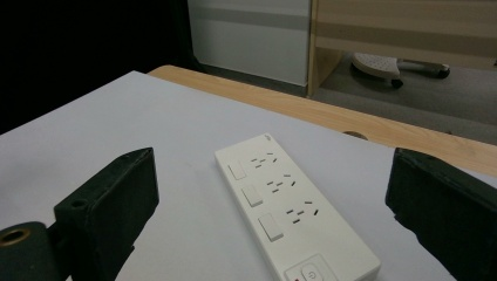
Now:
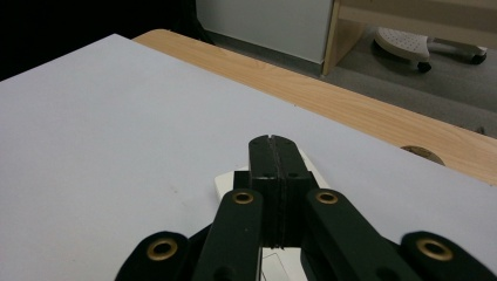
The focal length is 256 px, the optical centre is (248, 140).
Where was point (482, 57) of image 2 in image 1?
[446, 72]
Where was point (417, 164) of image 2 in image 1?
[347, 139]
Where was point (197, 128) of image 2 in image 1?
[201, 129]
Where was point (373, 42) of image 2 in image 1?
[351, 65]
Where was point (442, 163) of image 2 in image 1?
[366, 139]
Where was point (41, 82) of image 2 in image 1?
[84, 108]
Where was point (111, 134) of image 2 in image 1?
[142, 136]
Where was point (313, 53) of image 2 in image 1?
[297, 77]
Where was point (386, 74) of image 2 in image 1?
[364, 91]
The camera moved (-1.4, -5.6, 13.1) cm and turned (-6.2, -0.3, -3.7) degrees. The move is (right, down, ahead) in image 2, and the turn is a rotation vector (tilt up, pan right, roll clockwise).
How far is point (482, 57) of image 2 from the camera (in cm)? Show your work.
In image 1: (446, 72)
Lens distortion: small
With the camera's turn undone = (446, 72) rotated by (6.2, 0.3, 3.7) degrees = (460, 55)
Disparity in x = 460 − 482 = -22 px
Pixels from centre = 460 − 248 = 212 px
Depth = (focal length × move right − pixels from centre × move ahead) / disparity = (256 × (-1.4) − 212 × 13.1) / (-22) = (-358.4 − 2777.2) / (-22) = -3135.6 / (-22) = 142.5 cm
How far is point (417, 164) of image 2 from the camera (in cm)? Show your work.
In image 1: (347, 139)
Lens distortion: small
With the camera's turn undone = (347, 139) rotated by (6.2, 0.3, 3.7) degrees = (350, 118)
Disparity in x = 350 − 417 = -67 px
Pixels from centre = 350 − 248 = 102 px
Depth = (focal length × move right − pixels from centre × move ahead) / disparity = (256 × (-1.4) − 102 × 13.1) / (-67) = (-358.4 − 1336.2) / (-67) = -1694.6 / (-67) = 25.3 cm
